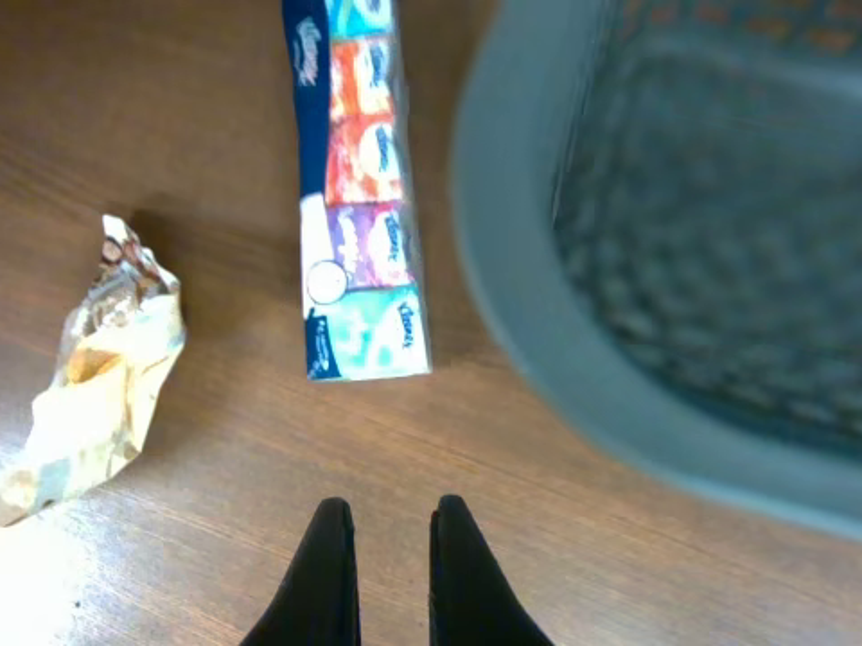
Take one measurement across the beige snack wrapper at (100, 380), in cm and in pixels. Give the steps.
True size ~ 16.2 cm
Edges: (44, 506), (155, 260)
Apparent size = sqrt((155 - 44)**2 + (506 - 260)**2) = 270 px
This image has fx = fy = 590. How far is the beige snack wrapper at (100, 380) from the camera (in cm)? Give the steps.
Depth = focal length * true size / apparent size = 590 * 16.2 / 270 = 35.4 cm
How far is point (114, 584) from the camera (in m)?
0.399
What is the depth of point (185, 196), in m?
0.426
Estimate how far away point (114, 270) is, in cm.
40.9
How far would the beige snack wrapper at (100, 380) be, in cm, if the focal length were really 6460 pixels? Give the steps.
Depth = focal length * true size / apparent size = 6460 * 16.2 / 270 = 387.6 cm
